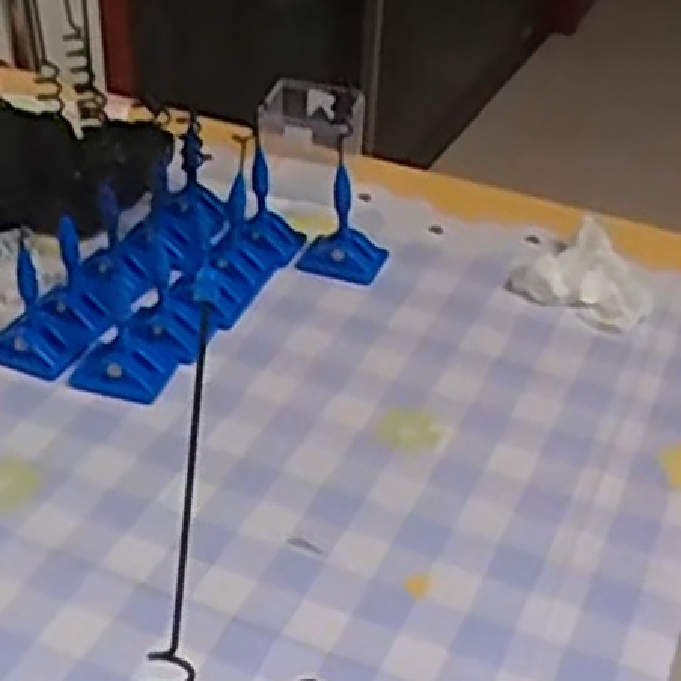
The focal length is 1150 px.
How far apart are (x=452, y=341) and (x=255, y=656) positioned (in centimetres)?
22.4

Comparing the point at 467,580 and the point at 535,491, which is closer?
the point at 467,580

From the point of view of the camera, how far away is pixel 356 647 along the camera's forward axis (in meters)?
0.43

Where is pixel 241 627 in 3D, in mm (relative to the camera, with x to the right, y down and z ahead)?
(-38, 111, 437)

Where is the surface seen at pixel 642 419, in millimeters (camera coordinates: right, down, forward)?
(146, 38, 552)

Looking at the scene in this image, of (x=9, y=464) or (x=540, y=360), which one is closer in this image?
(x=9, y=464)

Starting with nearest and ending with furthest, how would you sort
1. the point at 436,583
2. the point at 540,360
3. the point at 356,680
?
1. the point at 356,680
2. the point at 436,583
3. the point at 540,360

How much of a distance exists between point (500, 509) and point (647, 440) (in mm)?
89

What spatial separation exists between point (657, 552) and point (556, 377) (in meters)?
0.13

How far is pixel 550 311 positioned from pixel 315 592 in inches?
9.39

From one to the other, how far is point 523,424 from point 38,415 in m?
0.23

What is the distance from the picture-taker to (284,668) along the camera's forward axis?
421 millimetres

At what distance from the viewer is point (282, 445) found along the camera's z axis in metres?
0.53

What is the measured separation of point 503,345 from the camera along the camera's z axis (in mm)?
594

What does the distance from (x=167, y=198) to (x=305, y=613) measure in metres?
0.30

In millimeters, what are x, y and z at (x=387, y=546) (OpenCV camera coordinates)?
(20, 86, 476)

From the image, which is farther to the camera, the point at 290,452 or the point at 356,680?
the point at 290,452

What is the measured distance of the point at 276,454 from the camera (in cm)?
52.2

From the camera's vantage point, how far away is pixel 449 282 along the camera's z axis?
64.3 centimetres

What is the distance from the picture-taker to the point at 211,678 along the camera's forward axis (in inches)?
16.50

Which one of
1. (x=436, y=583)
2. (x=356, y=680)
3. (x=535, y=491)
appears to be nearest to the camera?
(x=356, y=680)

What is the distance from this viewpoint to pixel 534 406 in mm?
557

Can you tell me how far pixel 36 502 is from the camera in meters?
0.49
